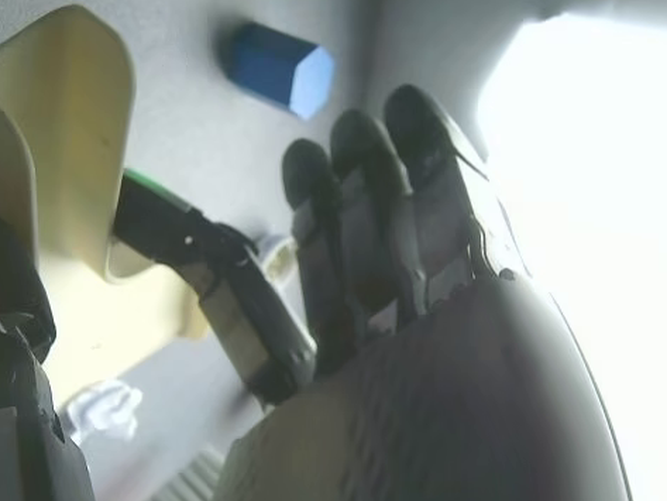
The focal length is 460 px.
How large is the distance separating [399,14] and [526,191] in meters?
0.134

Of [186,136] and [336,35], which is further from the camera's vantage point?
[336,35]

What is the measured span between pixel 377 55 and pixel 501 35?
0.281 feet

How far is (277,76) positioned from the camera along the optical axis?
0.203 meters

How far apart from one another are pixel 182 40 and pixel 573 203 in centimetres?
23.5

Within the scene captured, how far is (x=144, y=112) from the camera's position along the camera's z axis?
0.185 metres

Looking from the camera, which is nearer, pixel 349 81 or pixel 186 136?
pixel 186 136

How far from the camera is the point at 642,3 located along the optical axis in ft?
0.681

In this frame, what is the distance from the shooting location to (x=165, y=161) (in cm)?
20.6

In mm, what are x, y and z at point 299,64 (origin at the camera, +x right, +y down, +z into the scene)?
(-14, -76, 197)

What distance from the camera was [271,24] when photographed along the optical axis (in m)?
0.226

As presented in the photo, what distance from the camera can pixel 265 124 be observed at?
0.840 ft

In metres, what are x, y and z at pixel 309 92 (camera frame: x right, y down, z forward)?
(-0.011, -0.068, 0.209)

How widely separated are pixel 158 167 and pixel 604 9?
0.693 ft

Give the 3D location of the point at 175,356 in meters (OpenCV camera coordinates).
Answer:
(-0.097, 0.065, 0.278)

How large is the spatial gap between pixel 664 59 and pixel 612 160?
0.057m

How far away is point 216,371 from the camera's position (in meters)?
0.335

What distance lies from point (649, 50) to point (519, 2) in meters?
0.066

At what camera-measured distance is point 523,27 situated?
0.249 m

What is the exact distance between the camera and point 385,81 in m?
0.322

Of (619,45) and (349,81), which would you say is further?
(349,81)
